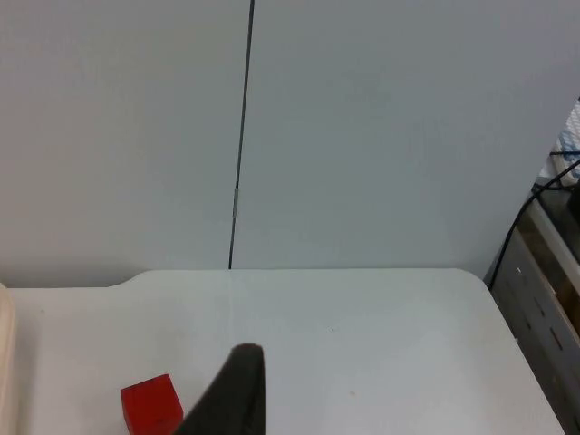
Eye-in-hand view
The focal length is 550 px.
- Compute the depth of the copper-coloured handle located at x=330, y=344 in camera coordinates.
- not in frame
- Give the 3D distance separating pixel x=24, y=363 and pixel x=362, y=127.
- ~0.456 m
